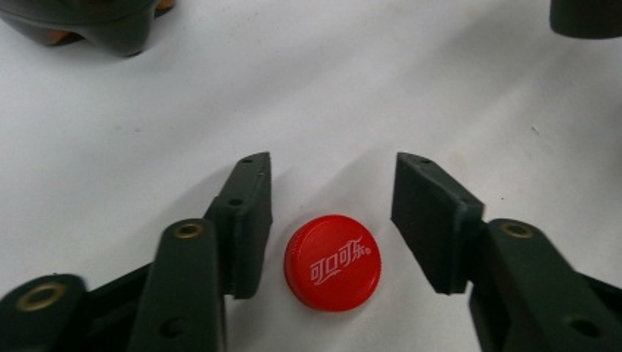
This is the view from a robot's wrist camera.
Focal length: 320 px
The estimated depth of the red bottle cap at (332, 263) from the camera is 11 centimeters.
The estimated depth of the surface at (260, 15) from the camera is 14 centimeters.
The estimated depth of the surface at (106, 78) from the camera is 11 centimeters.
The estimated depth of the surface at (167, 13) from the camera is 13 centimeters.
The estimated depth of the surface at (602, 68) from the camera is 18 centimeters.
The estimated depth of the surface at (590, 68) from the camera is 18 centimeters.
